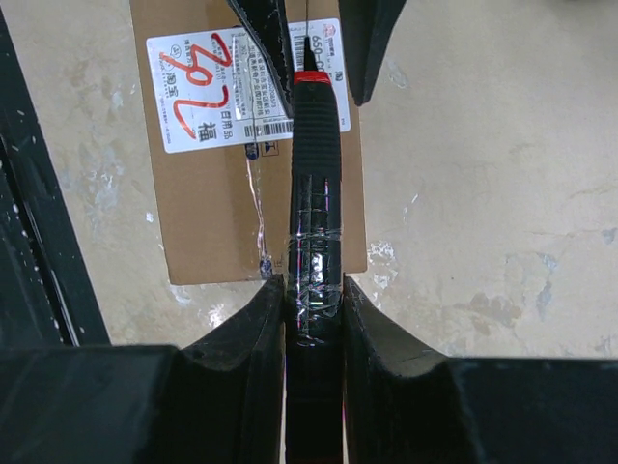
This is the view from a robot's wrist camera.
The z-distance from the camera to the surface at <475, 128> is 36.7cm.
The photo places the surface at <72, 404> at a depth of 3.2cm.
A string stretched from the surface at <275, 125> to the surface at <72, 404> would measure 25.0cm.
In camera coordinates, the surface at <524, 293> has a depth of 39.6cm.
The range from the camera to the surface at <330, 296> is 11.5cm.
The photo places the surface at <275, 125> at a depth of 26.3cm.
